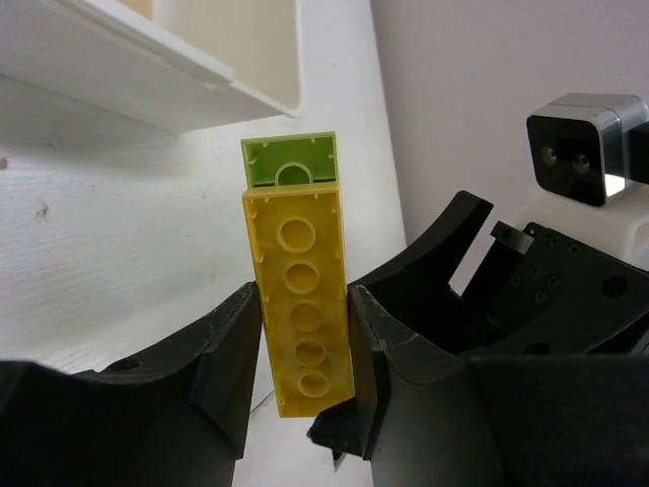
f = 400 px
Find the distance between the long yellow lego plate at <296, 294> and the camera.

around 14.3 cm

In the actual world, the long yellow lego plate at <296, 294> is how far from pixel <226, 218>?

around 18.5 cm

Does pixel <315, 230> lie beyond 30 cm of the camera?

no

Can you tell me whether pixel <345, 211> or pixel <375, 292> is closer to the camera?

pixel <375, 292>

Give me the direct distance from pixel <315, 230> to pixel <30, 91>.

around 17.1 cm

